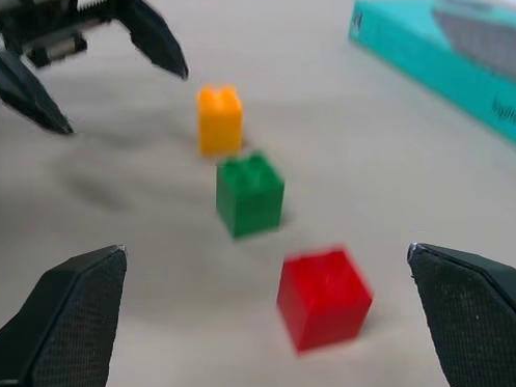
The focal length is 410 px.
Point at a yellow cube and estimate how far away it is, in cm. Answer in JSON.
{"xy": [219, 106], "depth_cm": 28.1}
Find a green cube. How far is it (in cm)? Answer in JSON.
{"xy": [249, 185], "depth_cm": 21.9}
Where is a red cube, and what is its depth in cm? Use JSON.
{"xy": [325, 296], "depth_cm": 16.6}
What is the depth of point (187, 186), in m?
0.28
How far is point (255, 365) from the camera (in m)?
0.19
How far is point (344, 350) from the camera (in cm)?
19.3
